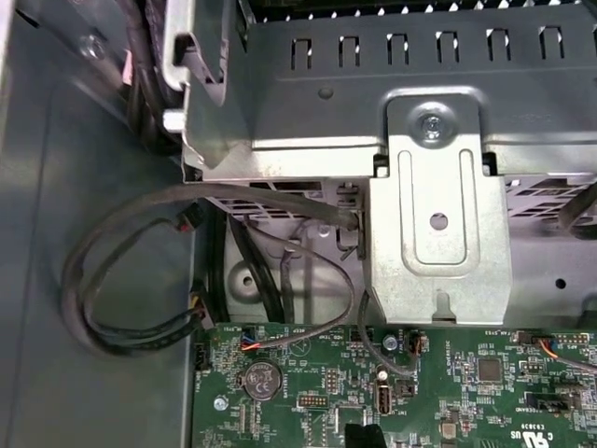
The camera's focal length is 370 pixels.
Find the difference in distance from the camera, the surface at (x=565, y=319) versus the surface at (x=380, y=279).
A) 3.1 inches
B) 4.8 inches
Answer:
A)
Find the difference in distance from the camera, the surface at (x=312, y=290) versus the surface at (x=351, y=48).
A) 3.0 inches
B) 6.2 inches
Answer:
A)
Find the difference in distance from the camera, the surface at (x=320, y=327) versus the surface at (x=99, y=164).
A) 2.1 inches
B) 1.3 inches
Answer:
A)
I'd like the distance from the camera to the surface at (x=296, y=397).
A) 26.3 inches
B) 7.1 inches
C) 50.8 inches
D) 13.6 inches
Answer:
B)
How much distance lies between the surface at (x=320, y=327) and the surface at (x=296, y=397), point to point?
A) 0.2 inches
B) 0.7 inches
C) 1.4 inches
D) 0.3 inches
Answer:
C)
